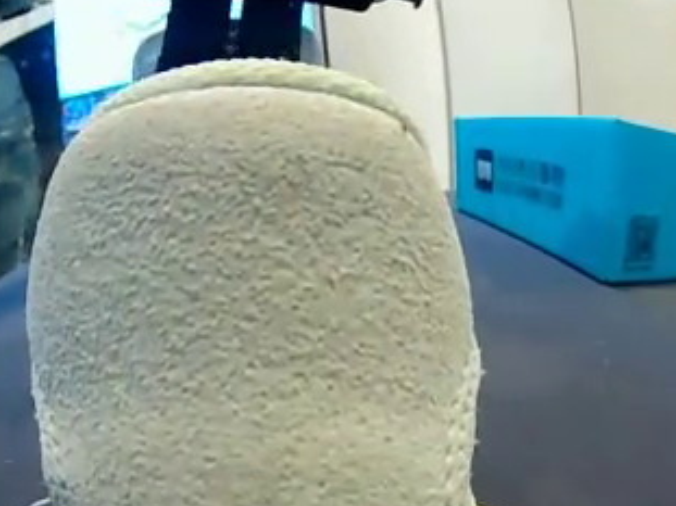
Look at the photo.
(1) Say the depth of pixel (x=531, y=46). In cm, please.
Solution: 210 cm
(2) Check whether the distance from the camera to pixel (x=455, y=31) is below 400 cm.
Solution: Yep
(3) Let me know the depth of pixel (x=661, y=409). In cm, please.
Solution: 18 cm
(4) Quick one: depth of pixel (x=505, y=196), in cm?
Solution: 53 cm
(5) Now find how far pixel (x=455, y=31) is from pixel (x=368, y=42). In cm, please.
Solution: 50 cm
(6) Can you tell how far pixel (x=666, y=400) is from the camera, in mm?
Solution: 184 mm
